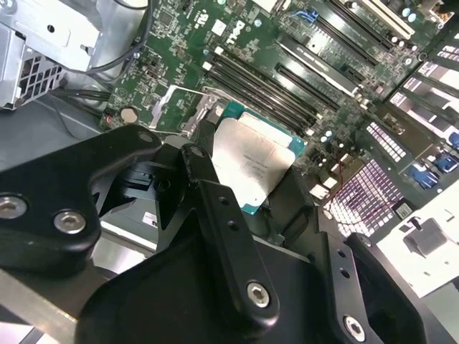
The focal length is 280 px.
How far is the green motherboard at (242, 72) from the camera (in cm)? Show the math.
Physical size ≈ 32.7 cm
Endpoints: (127, 71), (406, 75)
Apparent size = √((406 − 127)² + (75 − 71)²) = 279 px
Distance from the camera = focal length × physical size / apparent size = 280 × 32.7 / 279 = 32.8 cm
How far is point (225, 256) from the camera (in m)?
0.07
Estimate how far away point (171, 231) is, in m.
0.10
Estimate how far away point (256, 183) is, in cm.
15.0
